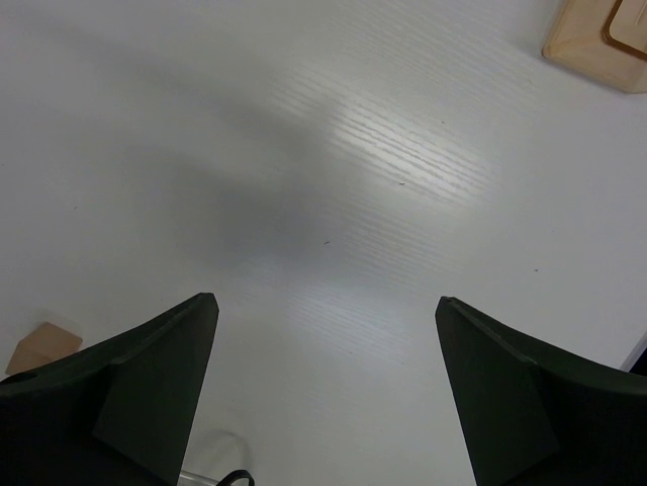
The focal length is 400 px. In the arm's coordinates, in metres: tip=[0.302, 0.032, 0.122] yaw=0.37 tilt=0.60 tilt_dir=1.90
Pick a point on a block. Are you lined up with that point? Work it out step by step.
Block: pixel (40, 347)
Spot straight below the gripper: (319, 228)
Error right in the picture ≈ -0.197 m
Error up in the picture ≈ -0.078 m
Picture right, in the arm's axes = (cos(yaw), sin(yaw)) = (cos(0.37), sin(0.37)) = (0.932, 0.362)
Picture up, in the arm's axes = (-sin(yaw), cos(yaw)) = (-0.362, 0.932)
Move = error right · picture right + error up · picture up = -0.197 · (0.932, 0.362) + (-0.078) · (-0.362, 0.932) = (-0.155, -0.144) m
Goal = tip + move = (0.302, 0.032) + (-0.155, -0.144) = (0.147, -0.112) m
Distance to move = √((-0.155)² + (-0.144)²) = 0.212 m
Lined up (within 0.02 m)? 0.212 ≥ 0.02, so no
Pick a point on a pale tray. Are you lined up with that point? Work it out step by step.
Pale tray: pixel (602, 46)
Spot straight below the gripper: (319, 228)
Error right in the picture ≈ 0.145 m
Error up in the picture ≈ 0.107 m
Picture right, in the arm's axes = (cos(yaw), sin(yaw)) = (cos(0.37), sin(0.37)) = (0.932, 0.362)
Picture up, in the arm's axes = (-sin(yaw), cos(yaw)) = (-0.362, 0.932)
Move = error right · picture right + error up · picture up = 0.145 · (0.932, 0.362) + 0.107 · (-0.362, 0.932) = (0.096, 0.152) m
Goal = tip + move = (0.302, 0.032) + (0.096, 0.152) = (0.398, 0.184) m
Distance to move = √(0.096² + 0.152²) = 0.180 m
Lined up (within 0.02 m)? 0.180 ≥ 0.02, so no
